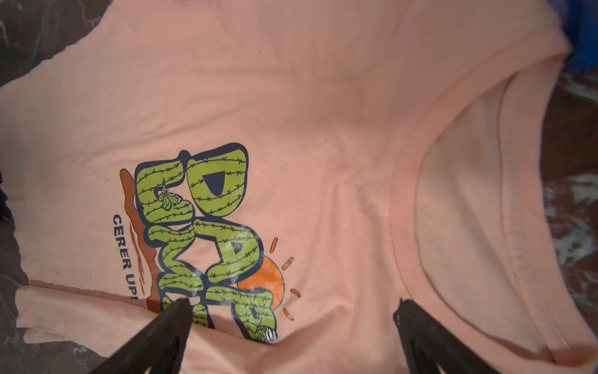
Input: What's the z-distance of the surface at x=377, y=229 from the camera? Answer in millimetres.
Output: About 172 millimetres.
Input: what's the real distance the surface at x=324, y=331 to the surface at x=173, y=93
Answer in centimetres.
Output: About 26.9 centimetres.
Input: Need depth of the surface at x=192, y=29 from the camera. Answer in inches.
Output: About 8.2 inches.
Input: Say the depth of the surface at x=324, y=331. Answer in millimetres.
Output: About 195 millimetres.
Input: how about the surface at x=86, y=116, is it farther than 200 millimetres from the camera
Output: Yep.
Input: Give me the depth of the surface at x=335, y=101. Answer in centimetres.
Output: About 17.4 centimetres.
